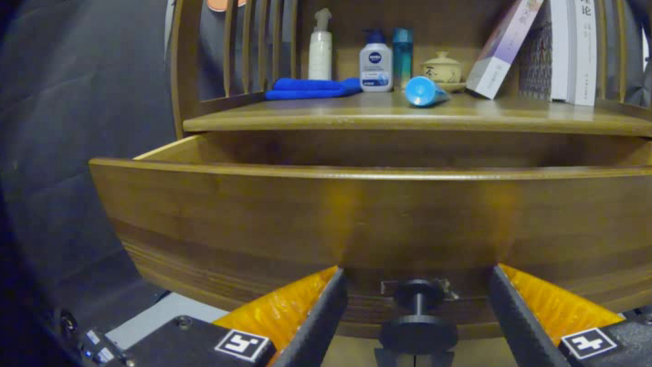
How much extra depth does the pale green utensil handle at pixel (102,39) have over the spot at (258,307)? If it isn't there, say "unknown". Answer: unknown
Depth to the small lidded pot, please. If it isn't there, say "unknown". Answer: Somewhere near 16.4 inches.
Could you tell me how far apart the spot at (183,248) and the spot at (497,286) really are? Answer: ~8.1 inches
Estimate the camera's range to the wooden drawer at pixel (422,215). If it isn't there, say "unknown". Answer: That's 5.1 inches.
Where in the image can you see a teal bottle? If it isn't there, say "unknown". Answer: (401,56)
